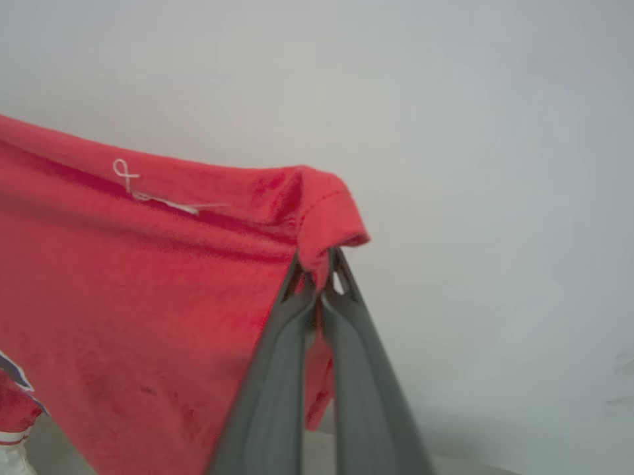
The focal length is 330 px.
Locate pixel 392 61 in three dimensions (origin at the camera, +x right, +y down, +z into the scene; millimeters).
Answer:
(73, -170, 309)

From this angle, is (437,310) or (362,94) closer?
(362,94)

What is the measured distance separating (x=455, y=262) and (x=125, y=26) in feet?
1.49

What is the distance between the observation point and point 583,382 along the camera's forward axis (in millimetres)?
480

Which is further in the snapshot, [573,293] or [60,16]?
[573,293]

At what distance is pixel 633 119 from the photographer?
0.30 meters

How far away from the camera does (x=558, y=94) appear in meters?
0.30

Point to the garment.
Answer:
(91, 264)

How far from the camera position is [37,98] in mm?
368

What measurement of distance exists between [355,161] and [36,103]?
0.39 m

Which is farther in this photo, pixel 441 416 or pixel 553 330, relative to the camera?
pixel 441 416

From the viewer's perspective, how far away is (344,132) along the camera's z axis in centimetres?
34.4

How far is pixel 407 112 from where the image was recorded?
0.33m

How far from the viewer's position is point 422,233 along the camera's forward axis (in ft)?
1.28

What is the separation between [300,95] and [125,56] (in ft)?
0.63

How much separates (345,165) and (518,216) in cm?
20.3

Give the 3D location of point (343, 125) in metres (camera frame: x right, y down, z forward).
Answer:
(0.028, -0.119, 0.340)

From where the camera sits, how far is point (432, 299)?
435mm
